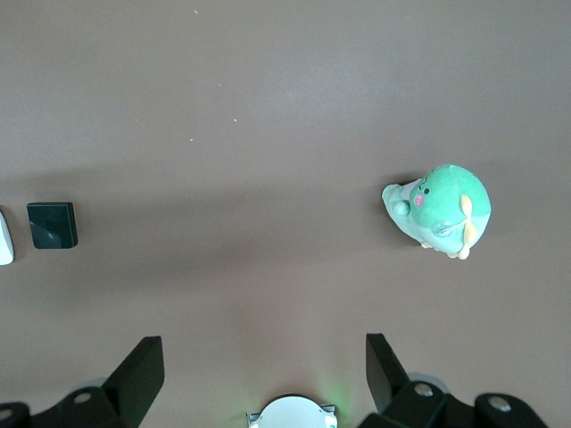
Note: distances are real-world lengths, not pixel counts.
Please compute the straight-line distance between the spot at [36, 284] and the spot at [124, 104]. Tell me briefly. Answer: Estimated: 38.8 cm.
Give me the range from the camera to the spot at [432, 398]. Tell me briefly. Answer: About 9.9 cm.
Depth to the spot at [114, 330], please. Answer in a sentence. Answer: The spot at [114, 330] sits about 67.9 cm away.
Check whether the distance from the camera to the spot at [328, 223] exceeds 100 cm. Reply YES or NO. Answer: NO
From where this photo was taken, how far away is the spot at [169, 220]? Tell me briefly. Answer: Somewhere near 63.1 cm.
